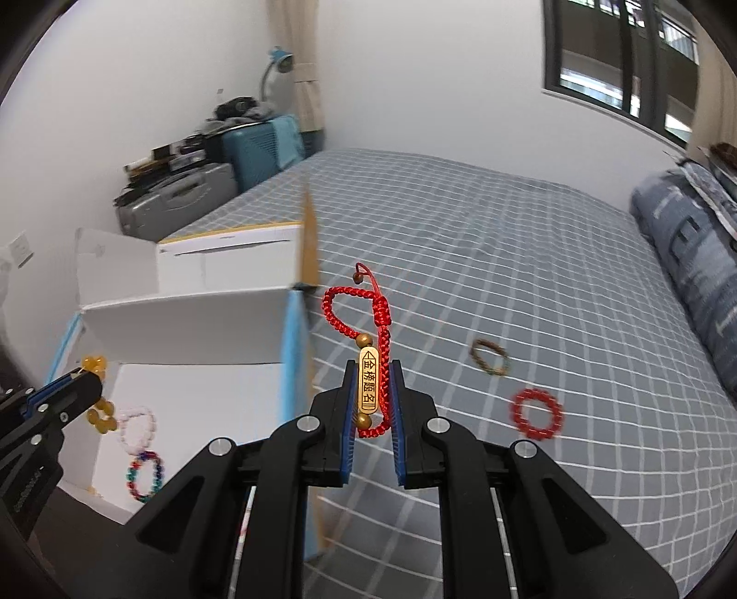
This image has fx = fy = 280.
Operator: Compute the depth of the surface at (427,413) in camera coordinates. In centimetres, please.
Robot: 8.4 centimeters
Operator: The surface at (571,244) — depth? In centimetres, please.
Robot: 64.5 centimeters
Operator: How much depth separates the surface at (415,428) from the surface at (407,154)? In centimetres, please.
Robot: 100.2 centimeters
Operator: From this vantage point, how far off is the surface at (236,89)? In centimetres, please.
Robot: 90.5 centimeters
